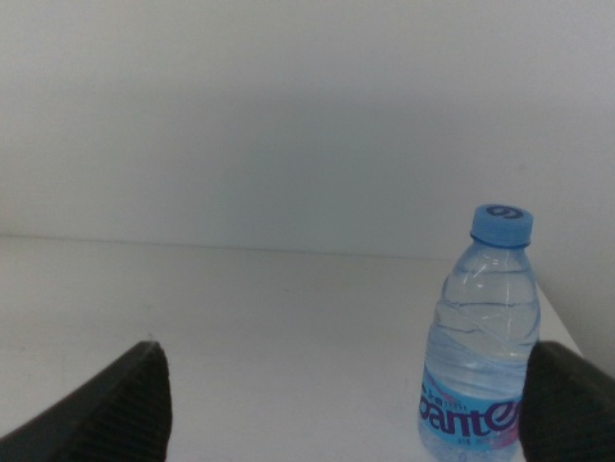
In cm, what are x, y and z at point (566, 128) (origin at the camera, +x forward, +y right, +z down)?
(58.4, 26.2, -10.3)

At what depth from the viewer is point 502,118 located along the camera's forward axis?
0.584m

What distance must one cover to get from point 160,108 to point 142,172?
75 mm

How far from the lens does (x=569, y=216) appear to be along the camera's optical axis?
620mm

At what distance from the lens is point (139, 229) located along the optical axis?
2.166 ft

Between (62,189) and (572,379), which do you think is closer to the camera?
(572,379)

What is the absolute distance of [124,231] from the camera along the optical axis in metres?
0.663

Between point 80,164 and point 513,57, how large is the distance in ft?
1.515

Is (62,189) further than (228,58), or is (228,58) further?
(62,189)

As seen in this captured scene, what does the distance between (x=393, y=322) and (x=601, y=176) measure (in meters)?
0.276

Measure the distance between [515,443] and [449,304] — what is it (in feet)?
0.331

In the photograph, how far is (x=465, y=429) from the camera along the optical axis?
0.341m

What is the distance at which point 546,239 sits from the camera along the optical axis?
24.87 inches

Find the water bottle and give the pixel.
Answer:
(481, 340)

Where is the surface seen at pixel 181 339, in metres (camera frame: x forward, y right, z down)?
(0.483, -0.105, 0.090)

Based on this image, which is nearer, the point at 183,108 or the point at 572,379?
the point at 572,379

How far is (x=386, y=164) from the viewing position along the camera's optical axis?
0.611 meters

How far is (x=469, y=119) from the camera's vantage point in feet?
1.925
